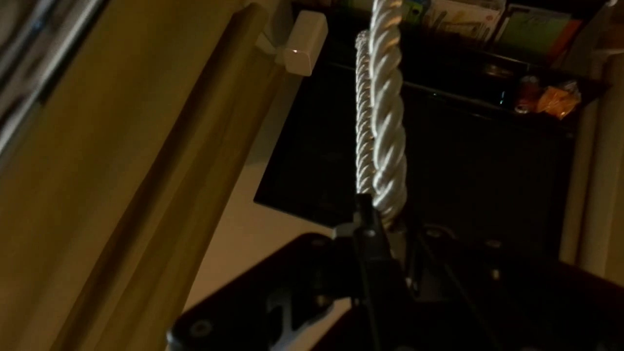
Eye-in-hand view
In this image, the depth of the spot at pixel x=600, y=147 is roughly 1.3 m.
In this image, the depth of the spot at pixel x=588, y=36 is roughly 1.2 m.
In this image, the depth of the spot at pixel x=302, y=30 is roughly 1.4 m.
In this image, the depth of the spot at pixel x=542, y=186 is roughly 1.3 m.
